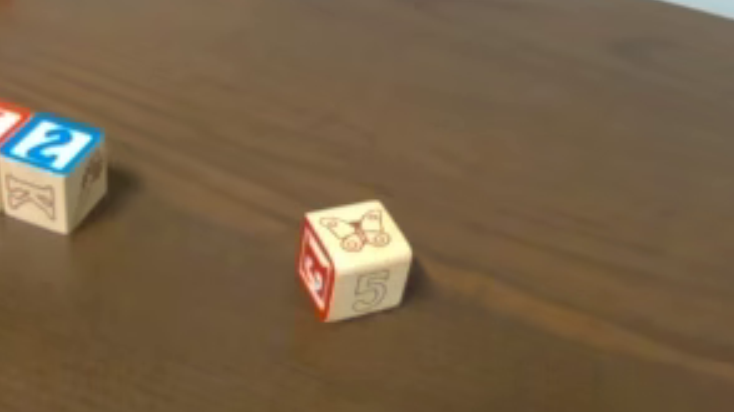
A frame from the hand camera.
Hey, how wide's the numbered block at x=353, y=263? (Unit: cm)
4.3 cm.
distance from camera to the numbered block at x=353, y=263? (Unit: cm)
27.7 cm.
